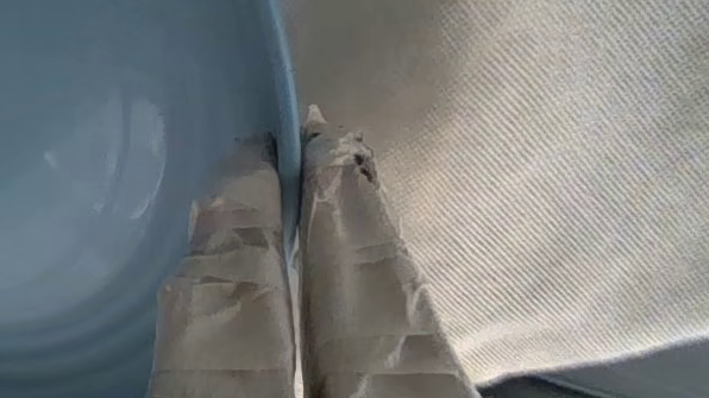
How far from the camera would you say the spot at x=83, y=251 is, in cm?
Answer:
Looks like 16 cm.
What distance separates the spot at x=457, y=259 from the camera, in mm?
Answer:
136 mm from the camera.
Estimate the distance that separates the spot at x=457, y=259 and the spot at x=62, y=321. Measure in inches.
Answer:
Around 4 in, point to point.
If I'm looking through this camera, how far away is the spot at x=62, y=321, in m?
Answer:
Depth: 0.18 m.
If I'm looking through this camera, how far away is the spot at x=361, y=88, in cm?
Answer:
I'd say 12 cm.
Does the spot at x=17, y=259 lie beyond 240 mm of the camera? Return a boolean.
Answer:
false
